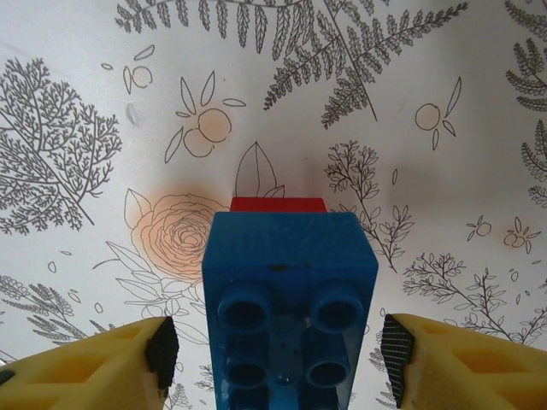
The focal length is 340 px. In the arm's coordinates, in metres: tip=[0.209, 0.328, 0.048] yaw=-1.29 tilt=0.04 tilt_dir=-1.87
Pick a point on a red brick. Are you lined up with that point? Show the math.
Red brick: pixel (279, 204)
Going straight down, the gripper lands at: (280, 331)
Error right in the image ~ 0.002 m
Error up in the image ~ 0.023 m
Image right, in the arm's axes = (cos(yaw), sin(yaw)) = (cos(-1.29), sin(-1.29)) = (0.277, -0.961)
Image up, in the arm's axes = (-sin(yaw), cos(yaw)) = (0.961, 0.277)
Move = error right * image right + error up * image up = 0.002 * (0.277, -0.961) + 0.023 * (0.961, 0.277) = (0.023, 0.004) m
New position = tip + move = (0.209, 0.328) + (0.023, 0.004) = (0.232, 0.332) m
Length of the move = sqrt(0.023**2 + 0.004**2) = 0.023 m
Lined up (within 0.02 m)? 0.023 >= 0.02, so no
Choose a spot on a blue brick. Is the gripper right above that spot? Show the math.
Blue brick: pixel (289, 299)
Going straight down, the gripper lands at: (280, 331)
Error right in the image ~ 0.002 m
Error up in the image ~ 0.021 m
Image right, in the arm's axes = (cos(yaw), sin(yaw)) = (cos(-1.29), sin(-1.29)) = (0.277, -0.961)
Image up, in the arm's axes = (-sin(yaw), cos(yaw)) = (0.961, 0.277)
Move = error right * image right + error up * image up = 0.002 * (0.277, -0.961) + 0.021 * (0.961, 0.277) = (0.021, 0.004) m
New position = tip + move = (0.209, 0.328) + (0.021, 0.004) = (0.230, 0.332) m
Length of the move = sqrt(0.021**2 + 0.004**2) = 0.021 m
Lined up (within 0.02 m)? 0.021 >= 0.02, so no
